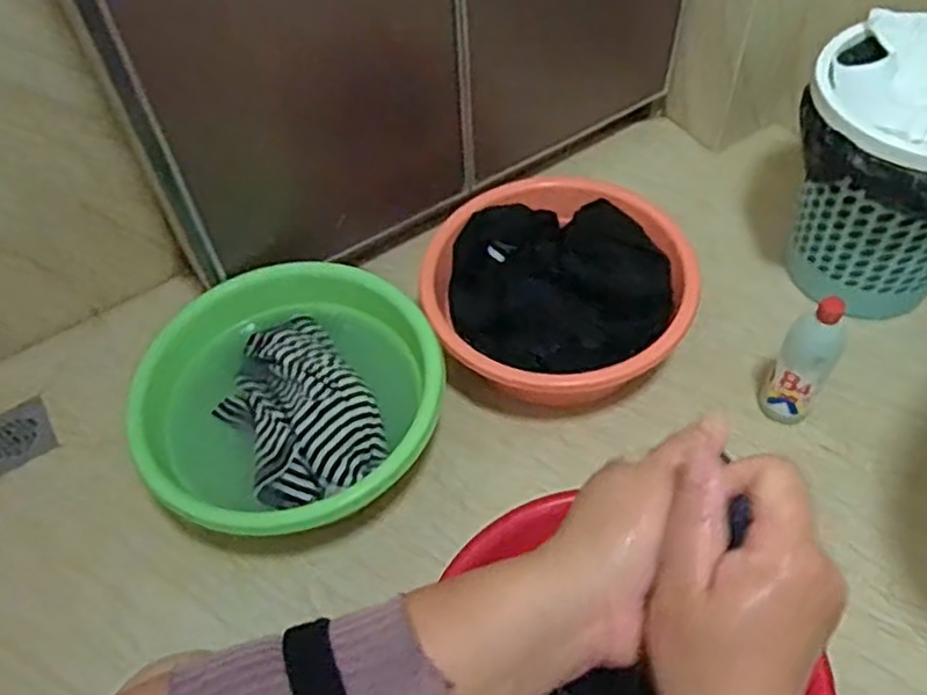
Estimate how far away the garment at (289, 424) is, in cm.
96.1
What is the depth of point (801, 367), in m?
0.884
